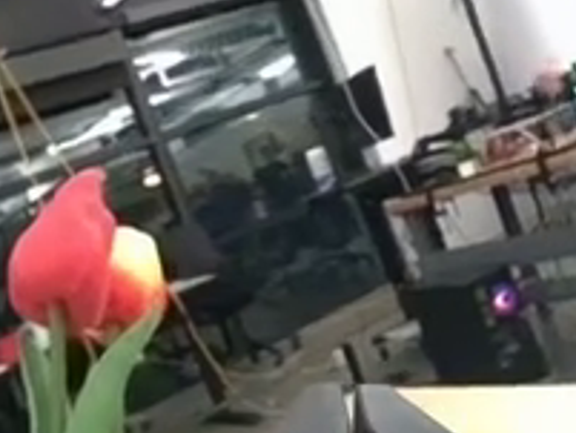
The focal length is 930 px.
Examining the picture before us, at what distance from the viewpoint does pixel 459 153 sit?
400.9 cm

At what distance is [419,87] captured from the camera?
5.19 meters

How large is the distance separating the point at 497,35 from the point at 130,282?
5.00 m

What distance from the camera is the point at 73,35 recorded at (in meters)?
4.93

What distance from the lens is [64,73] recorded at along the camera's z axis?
4894mm

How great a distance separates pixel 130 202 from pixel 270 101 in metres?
1.00

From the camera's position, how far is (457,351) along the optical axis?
3.75 metres

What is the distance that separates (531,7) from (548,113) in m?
1.59

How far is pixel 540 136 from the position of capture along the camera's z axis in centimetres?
364.6

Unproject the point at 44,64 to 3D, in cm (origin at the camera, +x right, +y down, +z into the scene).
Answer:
(-126.5, -78.1, 486.1)

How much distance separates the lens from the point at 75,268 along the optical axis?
277 mm

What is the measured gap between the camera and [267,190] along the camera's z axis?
207.42 inches

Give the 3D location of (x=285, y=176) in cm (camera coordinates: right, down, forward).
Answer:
(-2.0, -22.1, 530.5)

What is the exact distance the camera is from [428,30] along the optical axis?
5.20 m

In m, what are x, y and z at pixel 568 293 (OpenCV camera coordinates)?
(1.076, 0.300, 3.570)
